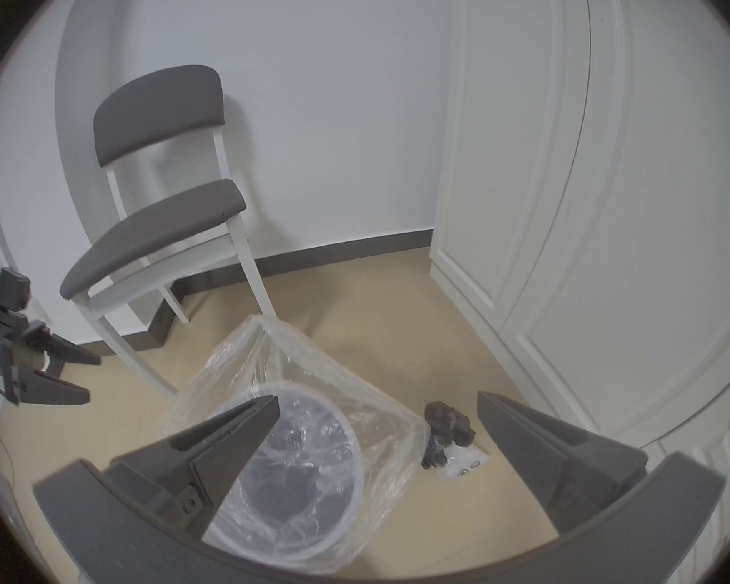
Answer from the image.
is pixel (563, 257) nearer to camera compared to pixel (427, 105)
yes
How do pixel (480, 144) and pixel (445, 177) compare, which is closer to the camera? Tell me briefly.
That's pixel (480, 144).
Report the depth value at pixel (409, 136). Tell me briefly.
0.69 m.
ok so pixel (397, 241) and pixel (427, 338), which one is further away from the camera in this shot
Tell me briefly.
Farther: pixel (397, 241)
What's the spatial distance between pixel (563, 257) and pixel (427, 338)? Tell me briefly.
Looks like 0.42 m.
